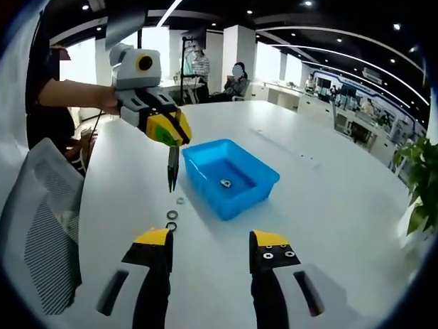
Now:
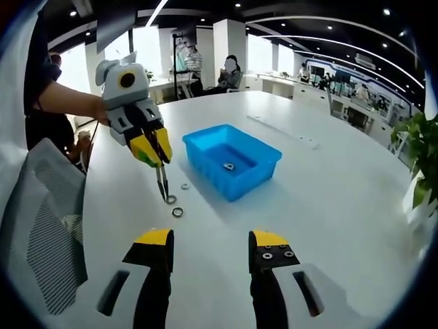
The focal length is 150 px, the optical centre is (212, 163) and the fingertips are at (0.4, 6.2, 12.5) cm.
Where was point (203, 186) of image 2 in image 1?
[198, 203]
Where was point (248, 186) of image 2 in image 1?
[244, 206]
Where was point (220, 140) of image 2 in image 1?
[220, 154]
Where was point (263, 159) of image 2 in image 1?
[261, 180]
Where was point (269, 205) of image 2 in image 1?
[262, 226]
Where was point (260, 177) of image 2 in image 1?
[255, 198]
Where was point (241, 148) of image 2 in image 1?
[240, 165]
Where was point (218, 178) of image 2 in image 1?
[213, 197]
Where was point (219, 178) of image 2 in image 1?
[215, 197]
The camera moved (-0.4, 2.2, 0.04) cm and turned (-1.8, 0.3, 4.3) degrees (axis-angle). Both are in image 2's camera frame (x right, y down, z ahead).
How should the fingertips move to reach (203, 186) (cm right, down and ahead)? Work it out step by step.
Same point in image 1: (198, 203)
Lens distortion: small
Corrected for the turn = (198, 203) rotated by (1.8, -0.3, -4.3) degrees = (200, 199)
Parallax in y = 199 - 186 = 13 px
Pixels from centre = 199 - 163 = 36 px
Depth = (focal length · move down - pixels from centre · move ahead) / parallax = (150 · 2.2 - 36 · 0.04) / 13 = (330 - 1.44) / 13 = 328.56 / 13 = 25.3 cm
Right of the camera = (x - centre x) · depth / focal length = (203 - 212) · 25.3 / 150 = -1.5 cm
Down from the camera = (y - centre y) · depth / focal length = (186 - 163) · 25.3 / 150 = 3.9 cm
Offset = (right, down, depth) - fingertips = (-1.5, 3.9, 25.3) - (0.4, 6.2, 12.5) = (-1.9, -2.3, 12.8) cm
Between the fingers? no
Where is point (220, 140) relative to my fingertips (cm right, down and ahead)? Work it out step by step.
Same point in image 1: (220, 154)
Lens distortion: small
Corrected for the turn = (220, 154) rotated by (1.8, -0.3, -4.3) degrees = (218, 149)
Parallax in y = 149 - 140 = 9 px, too small to triangulate
Depth ≈ 35.9 cm
Right of the camera ≈ 2.0 cm
Down from the camera ≈ -5.7 cm
Offset = (right, down, depth) - fingertips = (2.0, -5.7, 35.9) - (0.4, 6.2, 12.5) = (1.6, -11.9, 23.4) cm
Between the fingers? no
